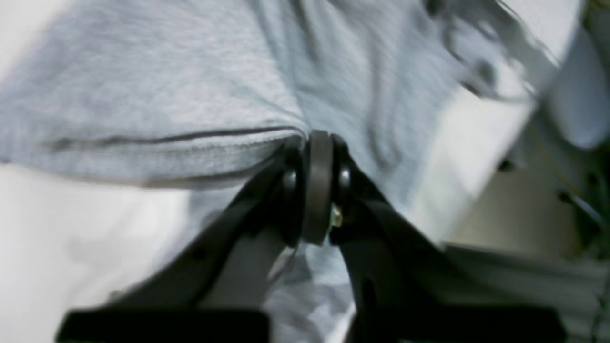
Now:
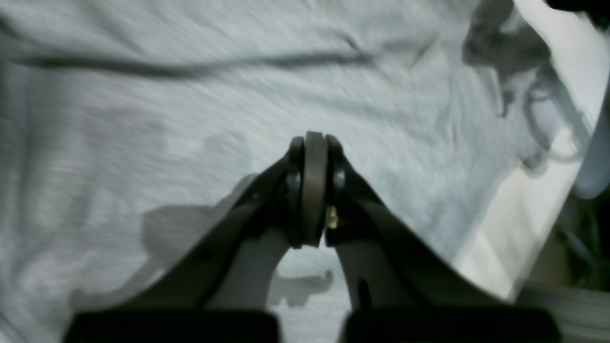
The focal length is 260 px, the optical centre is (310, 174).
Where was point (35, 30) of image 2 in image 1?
out of view
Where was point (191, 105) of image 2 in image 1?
out of view
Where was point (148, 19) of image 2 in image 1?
out of view
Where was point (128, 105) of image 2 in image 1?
out of view
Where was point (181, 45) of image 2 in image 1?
out of view
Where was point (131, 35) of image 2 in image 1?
out of view
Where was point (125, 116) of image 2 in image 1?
out of view
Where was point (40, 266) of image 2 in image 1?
out of view
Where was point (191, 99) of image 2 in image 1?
out of view
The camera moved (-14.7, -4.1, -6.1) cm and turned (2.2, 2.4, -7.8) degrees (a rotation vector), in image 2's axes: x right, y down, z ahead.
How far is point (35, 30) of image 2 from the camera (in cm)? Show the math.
In image 1: out of view, so can't triangulate
Depth by eye ≈ 17.2 cm
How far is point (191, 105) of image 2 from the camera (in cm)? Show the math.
In image 1: out of view, so can't triangulate
Depth by eye ≈ 20.2 cm
